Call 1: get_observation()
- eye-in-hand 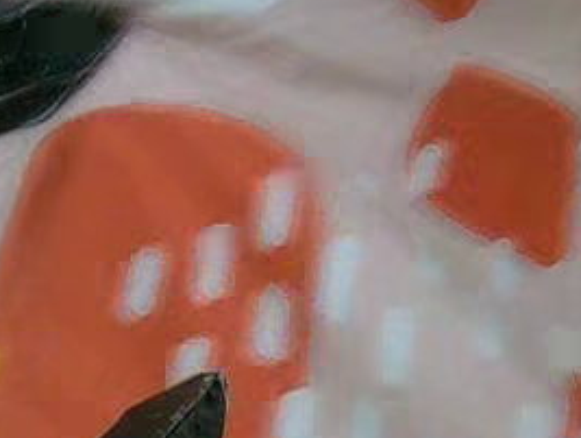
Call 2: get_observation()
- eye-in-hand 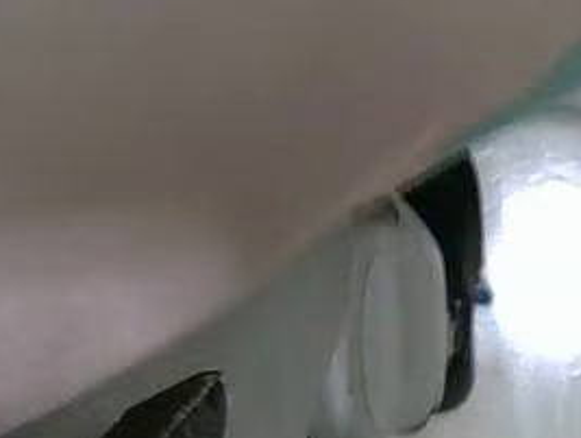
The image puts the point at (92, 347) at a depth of nine centimetres.
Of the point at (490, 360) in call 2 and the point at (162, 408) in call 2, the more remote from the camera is the point at (490, 360) in call 2.
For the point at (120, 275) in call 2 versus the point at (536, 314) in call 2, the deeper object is the point at (536, 314) in call 2.
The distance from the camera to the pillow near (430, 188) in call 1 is twenty-one centimetres.
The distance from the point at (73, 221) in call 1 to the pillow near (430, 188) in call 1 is eight centimetres.
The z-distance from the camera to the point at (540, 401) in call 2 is fifty-nine centimetres.
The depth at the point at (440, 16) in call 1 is twenty-three centimetres.
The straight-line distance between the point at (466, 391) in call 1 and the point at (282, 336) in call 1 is four centimetres.
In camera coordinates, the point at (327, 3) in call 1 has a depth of twenty-two centimetres.
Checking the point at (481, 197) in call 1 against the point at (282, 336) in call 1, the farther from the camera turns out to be the point at (481, 197) in call 1.
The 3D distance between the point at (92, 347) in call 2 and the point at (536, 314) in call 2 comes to fifty-three centimetres.
